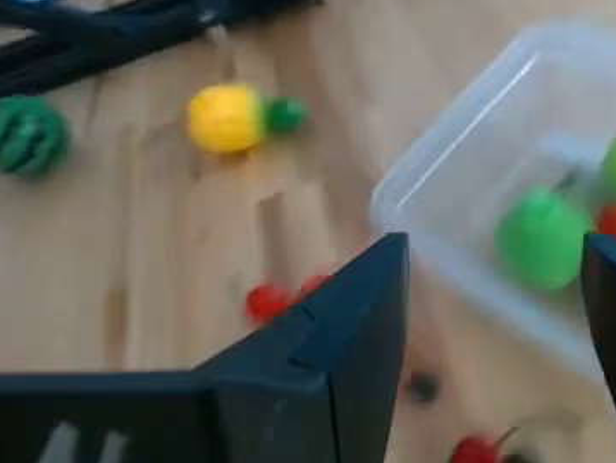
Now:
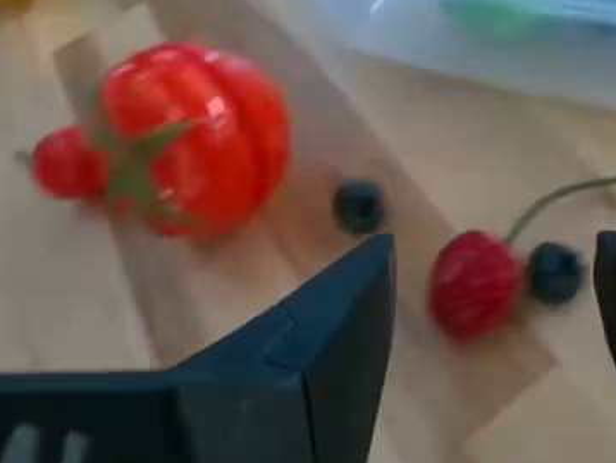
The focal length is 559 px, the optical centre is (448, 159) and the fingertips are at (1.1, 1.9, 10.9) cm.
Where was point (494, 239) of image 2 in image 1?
[487, 444]
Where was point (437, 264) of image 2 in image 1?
[453, 454]
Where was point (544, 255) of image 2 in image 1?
[515, 461]
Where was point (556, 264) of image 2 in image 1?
out of view
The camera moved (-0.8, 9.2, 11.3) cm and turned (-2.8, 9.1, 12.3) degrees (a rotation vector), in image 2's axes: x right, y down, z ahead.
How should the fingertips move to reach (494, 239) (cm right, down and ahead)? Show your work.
Same point in image 1: (487, 444)
Lens distortion: small
Corrected for the turn = (487, 444) rotated by (2.8, -9.1, -12.3) degrees = (454, 404)
Parallax in y = 404 - 239 = 165 px
Pixels from centre = 404 - 159 = 245 px
Depth = (focal length * move down - pixels from centre * move ahead) / parallax = (559 * 9.2 - 245 * 11.3) / 165 = (5142.8 - 2768.5) / 165 = 2374.3 / 165 = 14.4 cm
Right of the camera = (x - centre x) * depth / focal length = (494 - 448) * 14.4 / 559 = 1.2 cm
Down from the camera = (y - centre y) * depth / focal length = (239 - 159) * 14.4 / 559 = 2.1 cm
Offset = (right, down, depth) - fingertips = (1.2, 2.1, 14.4) - (1.1, 1.9, 10.9) = (0.1, 0.2, 3.5) cm
Would closing now pinch that exact spot? no
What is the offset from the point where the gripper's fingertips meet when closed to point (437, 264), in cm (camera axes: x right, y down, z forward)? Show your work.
Same point in image 1: (453, 454)
Lens distortion: small
Corrected for the turn = (453, 454) rotated by (2.8, -9.1, -12.3) degrees = (424, 422)
Parallax in y = 422 - 264 = 158 px
Pixels from centre = 422 - 159 = 263 px
Depth = (focal length * move down - pixels from centre * move ahead) / parallax = (559 * 9.2 - 263 * 11.3) / 158 = (5142.8 - 2971.9) / 158 = 2170.9 / 158 = 13.7 cm
Right of the camera = (x - centre x) * depth / focal length = (437 - 448) * 13.7 / 559 = -0.3 cm
Down from the camera = (y - centre y) * depth / focal length = (264 - 159) * 13.7 / 559 = 2.6 cm
Offset = (right, down, depth) - fingertips = (-0.3, 2.6, 13.7) - (1.1, 1.9, 10.9) = (-1.4, 0.7, 2.8) cm
Would closing now pinch that exact spot? no
